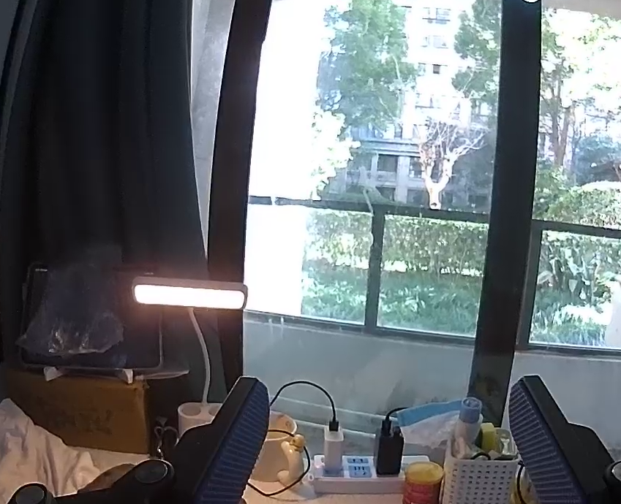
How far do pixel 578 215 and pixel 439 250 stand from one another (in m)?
0.243

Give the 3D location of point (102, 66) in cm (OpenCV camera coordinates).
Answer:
(-38.4, -32.7, 70.0)

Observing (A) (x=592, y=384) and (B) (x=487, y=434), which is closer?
(B) (x=487, y=434)

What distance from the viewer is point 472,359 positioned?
2.362ft

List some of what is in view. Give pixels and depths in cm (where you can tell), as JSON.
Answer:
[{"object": "white basket", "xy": [479, 480], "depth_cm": 48.3}, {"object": "brown garment", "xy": [110, 476]}]

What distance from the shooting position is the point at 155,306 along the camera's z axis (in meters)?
0.700

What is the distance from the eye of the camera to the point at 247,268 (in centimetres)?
79.5

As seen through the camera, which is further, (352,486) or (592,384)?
(592,384)

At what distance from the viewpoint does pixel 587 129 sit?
0.631 metres

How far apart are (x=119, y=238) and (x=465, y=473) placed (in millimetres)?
639

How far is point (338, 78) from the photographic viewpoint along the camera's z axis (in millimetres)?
734

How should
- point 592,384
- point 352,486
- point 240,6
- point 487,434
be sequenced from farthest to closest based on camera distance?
point 240,6, point 592,384, point 352,486, point 487,434

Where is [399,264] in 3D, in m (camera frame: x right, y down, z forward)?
(0.147, 0.020, 0.740)

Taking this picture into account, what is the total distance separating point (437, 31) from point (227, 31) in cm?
37.7

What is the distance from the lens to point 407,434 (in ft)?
1.978

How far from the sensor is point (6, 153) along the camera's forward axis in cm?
62.1

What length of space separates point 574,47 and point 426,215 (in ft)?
1.325

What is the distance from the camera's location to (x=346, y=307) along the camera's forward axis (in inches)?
30.20
